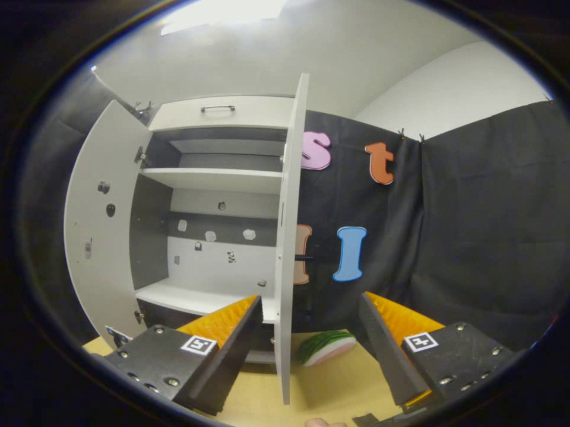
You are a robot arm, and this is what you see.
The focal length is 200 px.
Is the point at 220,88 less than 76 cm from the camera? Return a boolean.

False

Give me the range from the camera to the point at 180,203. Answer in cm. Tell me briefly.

Maybe 71.4 cm.

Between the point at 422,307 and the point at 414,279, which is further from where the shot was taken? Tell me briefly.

The farther one is the point at 414,279.

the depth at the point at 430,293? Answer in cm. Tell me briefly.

The depth is 65.2 cm.

